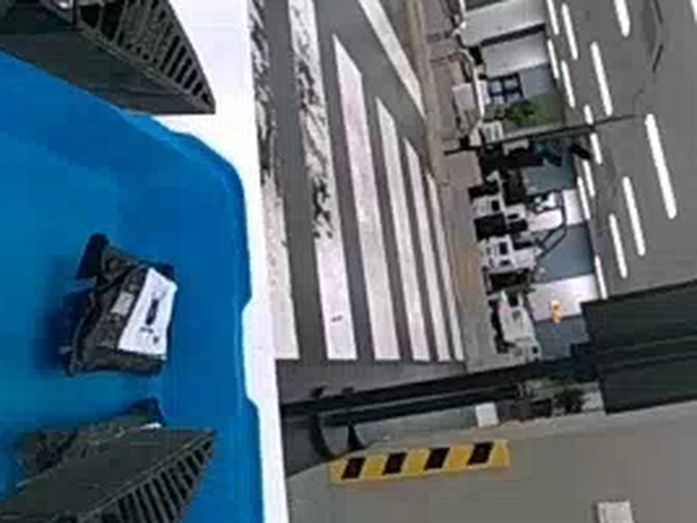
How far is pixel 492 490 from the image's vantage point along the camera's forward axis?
2236mm

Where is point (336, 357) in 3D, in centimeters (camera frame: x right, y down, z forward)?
(-4.9, 48.4, 286.2)

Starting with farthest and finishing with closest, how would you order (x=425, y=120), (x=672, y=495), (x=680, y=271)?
(x=425, y=120), (x=680, y=271), (x=672, y=495)

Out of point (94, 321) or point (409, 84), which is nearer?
point (94, 321)

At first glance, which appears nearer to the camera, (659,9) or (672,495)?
(672,495)

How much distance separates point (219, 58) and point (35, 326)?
41.0cm

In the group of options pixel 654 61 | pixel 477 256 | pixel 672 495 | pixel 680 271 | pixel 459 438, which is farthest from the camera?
pixel 477 256

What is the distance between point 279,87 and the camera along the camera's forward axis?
283.6 centimetres

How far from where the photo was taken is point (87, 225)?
436 mm

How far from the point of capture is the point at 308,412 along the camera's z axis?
5.890 ft

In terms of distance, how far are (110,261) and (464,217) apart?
25.091 feet

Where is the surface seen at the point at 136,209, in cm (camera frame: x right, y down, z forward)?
(-16.9, -4.2, 48.2)

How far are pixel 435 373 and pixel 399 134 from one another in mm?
2205

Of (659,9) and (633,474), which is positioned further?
(659,9)

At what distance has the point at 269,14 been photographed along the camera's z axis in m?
2.90

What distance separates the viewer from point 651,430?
2.05 m

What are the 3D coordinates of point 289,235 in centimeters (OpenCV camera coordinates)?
(-25.6, -11.8, 263.5)

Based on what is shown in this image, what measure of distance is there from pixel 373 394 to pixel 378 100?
3468mm

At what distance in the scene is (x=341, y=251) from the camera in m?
3.24

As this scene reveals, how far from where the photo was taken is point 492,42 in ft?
26.25

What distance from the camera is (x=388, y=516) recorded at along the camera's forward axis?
2373mm

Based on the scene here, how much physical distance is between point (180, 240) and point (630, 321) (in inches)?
56.97

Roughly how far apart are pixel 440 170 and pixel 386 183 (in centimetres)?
275.4
